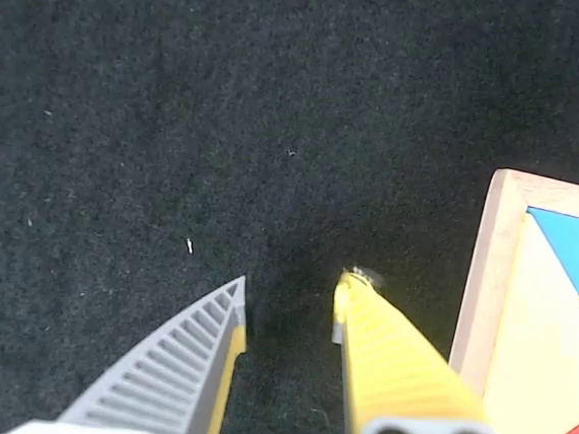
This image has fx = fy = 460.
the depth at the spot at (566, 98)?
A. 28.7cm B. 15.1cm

B

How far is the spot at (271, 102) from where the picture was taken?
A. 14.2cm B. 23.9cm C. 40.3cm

A

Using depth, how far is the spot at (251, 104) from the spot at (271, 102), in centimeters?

0.6cm.

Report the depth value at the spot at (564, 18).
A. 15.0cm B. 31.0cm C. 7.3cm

A

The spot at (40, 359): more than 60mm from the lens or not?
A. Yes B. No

A

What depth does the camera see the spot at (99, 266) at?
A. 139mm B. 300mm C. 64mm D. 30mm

A

